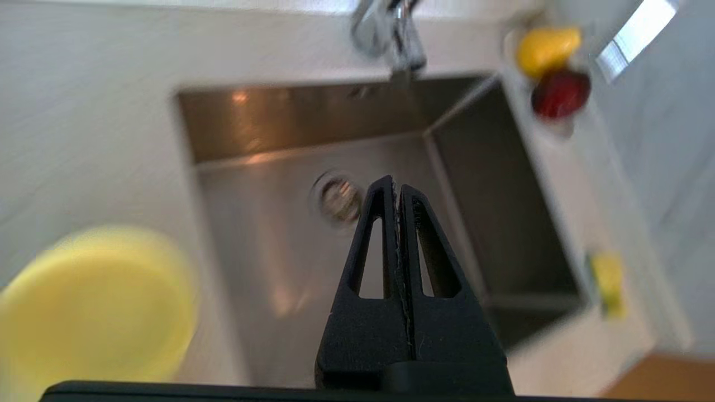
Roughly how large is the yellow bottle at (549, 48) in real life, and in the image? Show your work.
Actual size: about 7.2 cm
Edges: (539, 28), (559, 67)
Size in the image = sqrt((559 - 539)^2 + (67 - 28)^2) = 44 px
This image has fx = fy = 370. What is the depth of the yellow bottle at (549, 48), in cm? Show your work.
Depth = focal length * actual size / size in the image = 370 * 7.2 / 44 = 60.5 cm
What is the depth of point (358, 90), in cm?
47.5
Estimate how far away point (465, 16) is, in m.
0.560
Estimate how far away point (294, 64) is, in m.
0.402
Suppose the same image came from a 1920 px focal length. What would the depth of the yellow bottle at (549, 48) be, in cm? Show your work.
Depth = focal length * actual size / size in the image = 1920 * 7.2 / 44 = 314.2 cm
